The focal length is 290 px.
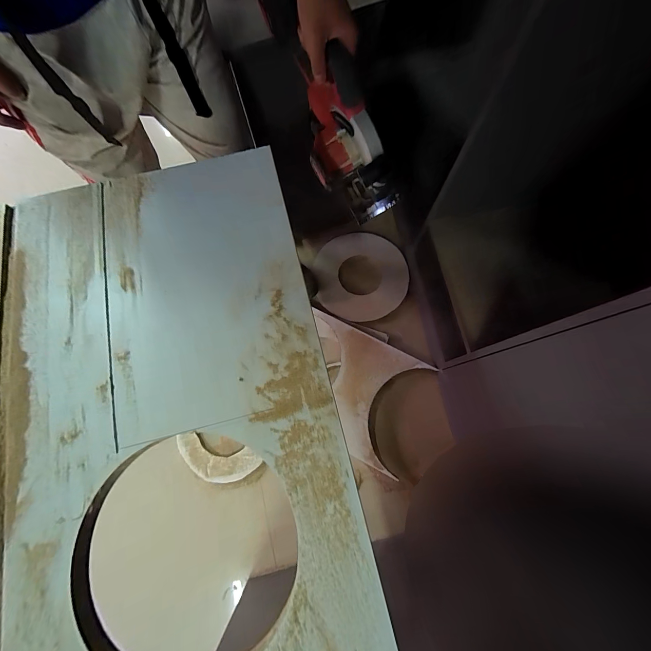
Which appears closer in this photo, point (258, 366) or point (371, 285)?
point (258, 366)

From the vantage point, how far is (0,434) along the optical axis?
0.888ft

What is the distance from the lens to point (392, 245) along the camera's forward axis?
1147 mm

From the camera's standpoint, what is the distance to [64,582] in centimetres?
23.6

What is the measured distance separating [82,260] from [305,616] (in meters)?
0.40

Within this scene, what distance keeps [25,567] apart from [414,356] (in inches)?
38.84

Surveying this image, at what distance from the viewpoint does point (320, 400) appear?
0.888 ft

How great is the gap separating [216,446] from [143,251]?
2.793 feet

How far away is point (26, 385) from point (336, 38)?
552mm

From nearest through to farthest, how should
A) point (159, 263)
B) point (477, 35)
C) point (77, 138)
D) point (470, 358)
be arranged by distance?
point (159, 263) → point (77, 138) → point (470, 358) → point (477, 35)

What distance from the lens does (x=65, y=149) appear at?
1.683 ft

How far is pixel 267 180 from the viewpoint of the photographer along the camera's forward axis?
330mm

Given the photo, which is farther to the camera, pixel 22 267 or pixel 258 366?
pixel 22 267

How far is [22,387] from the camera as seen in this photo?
11.04 inches

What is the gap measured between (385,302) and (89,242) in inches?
37.90

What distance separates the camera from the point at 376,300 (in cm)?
115.7

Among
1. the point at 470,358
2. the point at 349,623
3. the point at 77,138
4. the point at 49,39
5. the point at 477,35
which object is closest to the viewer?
the point at 349,623

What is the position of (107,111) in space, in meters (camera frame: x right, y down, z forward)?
(-0.357, -0.351, 0.474)

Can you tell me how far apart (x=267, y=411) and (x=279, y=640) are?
0.17 meters

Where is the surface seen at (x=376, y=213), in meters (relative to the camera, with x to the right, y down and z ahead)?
(0.100, -0.220, 0.567)

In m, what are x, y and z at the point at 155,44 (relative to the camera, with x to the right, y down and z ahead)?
(-0.253, -0.418, 0.430)

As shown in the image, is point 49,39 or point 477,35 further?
point 477,35

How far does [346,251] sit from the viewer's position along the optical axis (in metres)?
1.20
